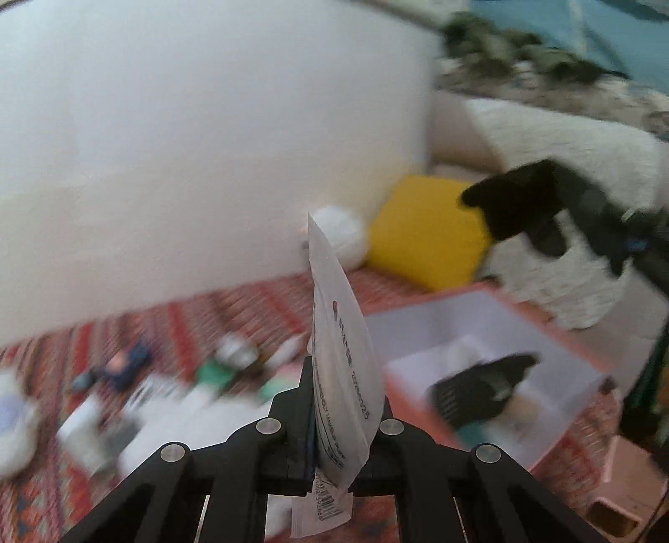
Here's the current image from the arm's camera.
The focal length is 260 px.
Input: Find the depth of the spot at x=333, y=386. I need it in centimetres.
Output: about 7.0 centimetres
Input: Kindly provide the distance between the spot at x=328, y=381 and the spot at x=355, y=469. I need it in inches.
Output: about 1.1 inches
